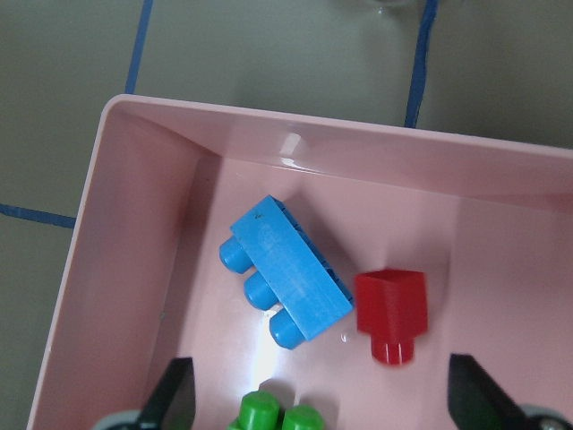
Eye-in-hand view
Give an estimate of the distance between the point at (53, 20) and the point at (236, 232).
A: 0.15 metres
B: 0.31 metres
B
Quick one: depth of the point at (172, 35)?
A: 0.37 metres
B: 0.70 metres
A
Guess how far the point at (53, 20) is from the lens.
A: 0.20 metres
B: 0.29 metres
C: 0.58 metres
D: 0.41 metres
D
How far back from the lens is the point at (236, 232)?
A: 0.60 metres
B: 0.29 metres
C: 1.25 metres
B
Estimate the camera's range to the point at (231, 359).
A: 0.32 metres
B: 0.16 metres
A
